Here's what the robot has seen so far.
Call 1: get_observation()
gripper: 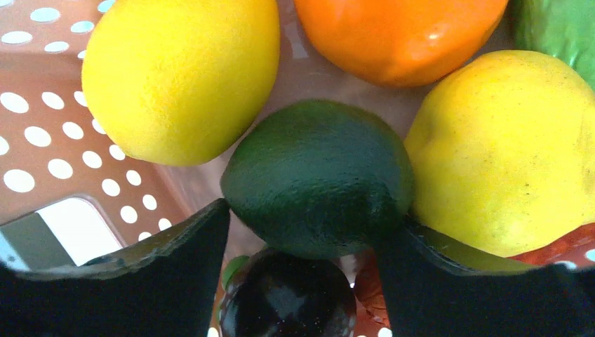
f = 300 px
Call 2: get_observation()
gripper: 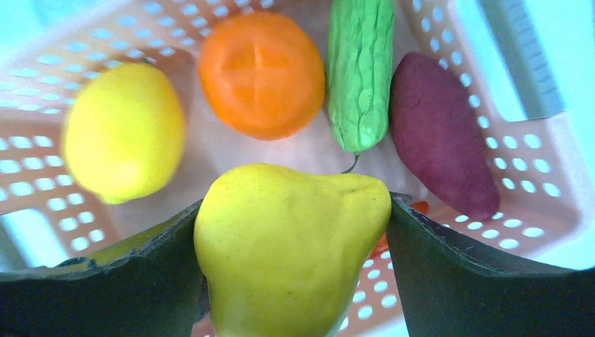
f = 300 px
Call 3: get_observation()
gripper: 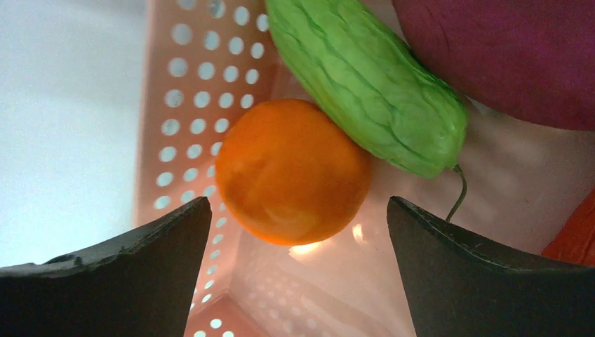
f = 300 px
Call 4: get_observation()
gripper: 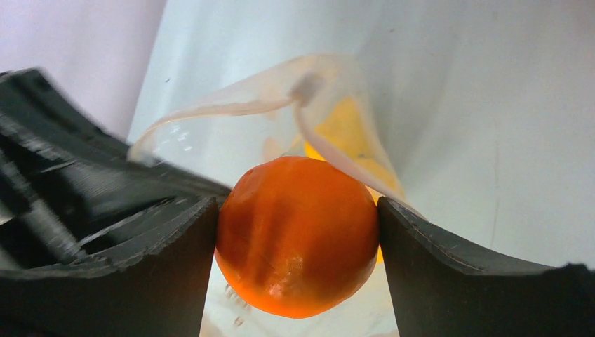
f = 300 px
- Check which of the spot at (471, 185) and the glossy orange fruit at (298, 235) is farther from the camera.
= spot at (471, 185)
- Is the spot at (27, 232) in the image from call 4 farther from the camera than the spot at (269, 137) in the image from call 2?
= Nope
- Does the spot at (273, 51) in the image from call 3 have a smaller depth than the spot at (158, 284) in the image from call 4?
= Nope
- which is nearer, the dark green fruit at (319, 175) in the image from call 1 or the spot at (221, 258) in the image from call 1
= dark green fruit at (319, 175) in the image from call 1
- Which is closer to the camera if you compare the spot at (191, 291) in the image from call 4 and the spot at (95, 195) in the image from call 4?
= spot at (191, 291) in the image from call 4
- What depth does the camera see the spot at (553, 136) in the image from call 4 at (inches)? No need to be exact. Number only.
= 10
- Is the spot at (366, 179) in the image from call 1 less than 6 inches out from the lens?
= Yep
